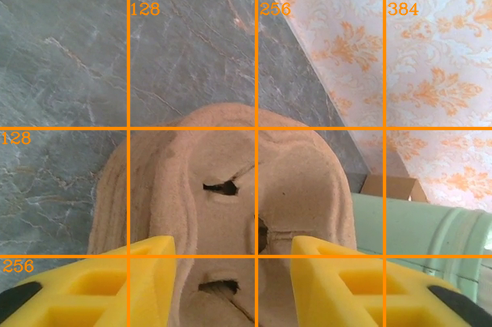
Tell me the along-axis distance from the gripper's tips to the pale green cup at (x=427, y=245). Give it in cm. around 6.4 cm
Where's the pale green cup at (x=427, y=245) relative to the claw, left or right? right
